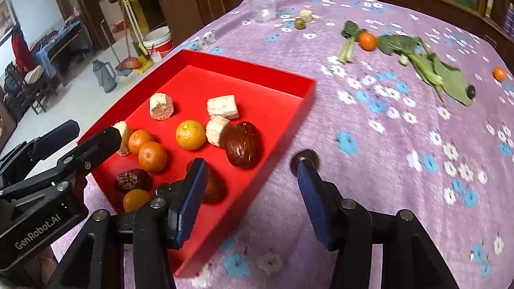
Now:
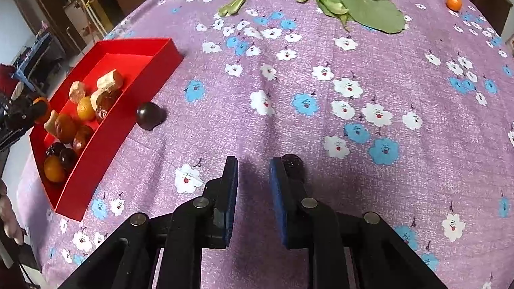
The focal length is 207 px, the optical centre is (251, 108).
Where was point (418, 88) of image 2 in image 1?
[484, 153]
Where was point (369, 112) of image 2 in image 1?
[462, 171]
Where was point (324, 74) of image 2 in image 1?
[437, 139]
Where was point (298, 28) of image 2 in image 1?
[411, 93]
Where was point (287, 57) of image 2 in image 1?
[411, 120]
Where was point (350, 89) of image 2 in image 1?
[451, 152]
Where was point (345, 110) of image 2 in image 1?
[451, 168]
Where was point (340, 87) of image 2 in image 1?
[446, 151]
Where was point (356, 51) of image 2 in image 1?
[450, 121]
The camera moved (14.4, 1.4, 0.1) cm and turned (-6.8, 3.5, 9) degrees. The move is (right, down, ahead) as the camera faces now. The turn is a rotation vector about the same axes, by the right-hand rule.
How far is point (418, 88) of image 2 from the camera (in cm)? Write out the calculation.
Match in image 1: (484, 153)
Lens distortion: too large to triangulate
Estimated depth ≈ 15.2 cm
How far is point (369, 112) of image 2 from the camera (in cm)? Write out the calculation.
Match in image 1: (462, 171)
Lens distortion: too large to triangulate
Estimated depth ≈ 15.2 cm
